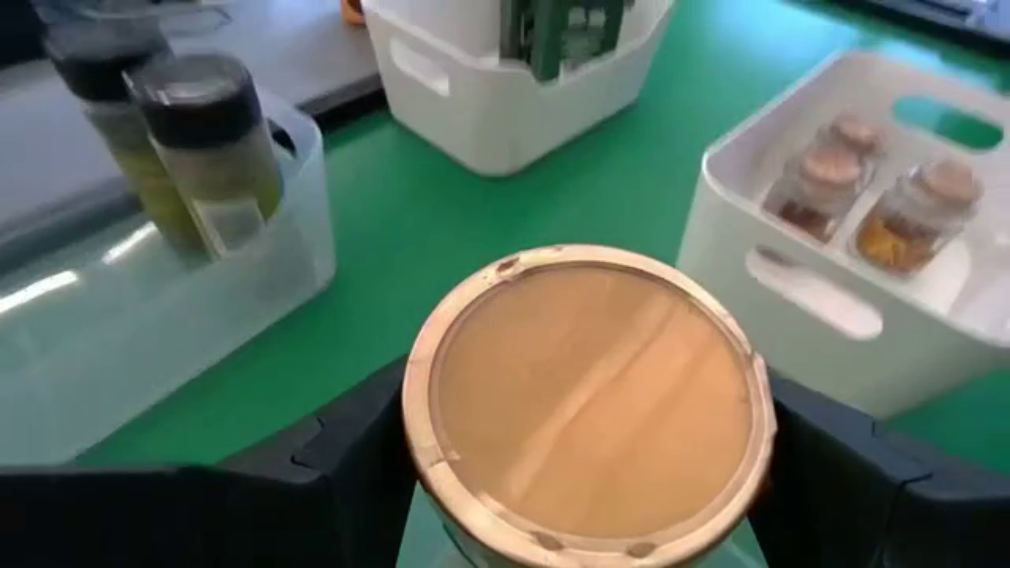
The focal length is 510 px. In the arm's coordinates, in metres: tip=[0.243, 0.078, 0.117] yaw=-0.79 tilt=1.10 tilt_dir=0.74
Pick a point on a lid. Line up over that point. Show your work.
Lid: pixel (414, 414)
Spot straight below the gripper: (556, 378)
Error right in the image ~ -0.026 m
Error up in the image ~ -0.022 m
Image right, in the arm's axes = (cos(yaw), sin(yaw)) = (cos(-0.79), sin(-0.79)) = (0.704, -0.710)
Image up, in the arm's axes = (-sin(yaw), cos(yaw)) = (0.710, 0.704)
Move = error right * image right + error up * image up = -0.026 * (0.704, -0.710) + (-0.022) * (0.710, 0.704) = (-0.034, 0.003) m
Goal = tip + move = (0.243, 0.078) + (-0.034, 0.003) = (0.209, 0.081) m
Length of the move = sqrt((-0.034)**2 + 0.003**2) = 0.034 m
Lined up before the move (within 0.02 m)? 0.034 >= 0.02, so no
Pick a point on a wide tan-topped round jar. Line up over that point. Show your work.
Wide tan-topped round jar: pixel (587, 401)
Spot straight below the gripper: (556, 378)
Error right in the image ~ 0.000 m
Error up in the image ~ -0.020 m
Image right, in the arm's axes = (cos(yaw), sin(yaw)) = (cos(-0.79), sin(-0.79)) = (0.704, -0.710)
Image up, in the arm's axes = (-sin(yaw), cos(yaw)) = (0.710, 0.704)
Move = error right * image right + error up * image up = 0.000 * (0.704, -0.710) + (-0.020) * (0.710, 0.704) = (-0.014, -0.014) m
Goal = tip + move = (0.243, 0.078) + (-0.014, -0.014) = (0.229, 0.064) m
Length of the move = sqrt((-0.014)**2 + (-0.014)**2) = 0.01980 m
Lined up before the move (within 0.02 m)? 0.01980 < 0.02, so yes
